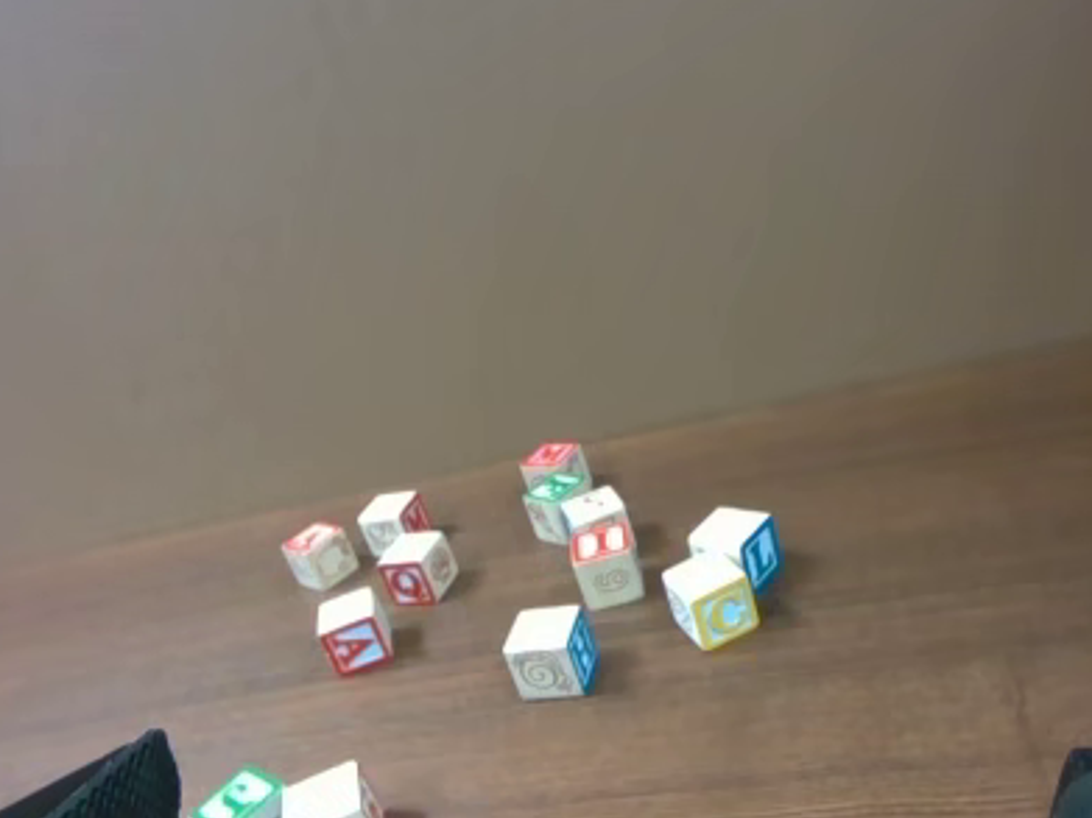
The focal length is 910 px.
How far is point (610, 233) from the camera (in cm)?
58.4
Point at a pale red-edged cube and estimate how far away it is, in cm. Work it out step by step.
Pixel: (414, 568)
Edges: (404, 534), (432, 604)
Size in pixels = √((432 − 404)² + (604 − 534)²) = 75 px
True size ≈ 4.3 cm
Distance = focal length × true size / size in pixels = 910 × 4.3 / 75 = 52.2 cm
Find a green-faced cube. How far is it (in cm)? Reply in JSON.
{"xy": [241, 811], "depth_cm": 34.9}
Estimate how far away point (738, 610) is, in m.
0.404
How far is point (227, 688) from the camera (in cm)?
48.7
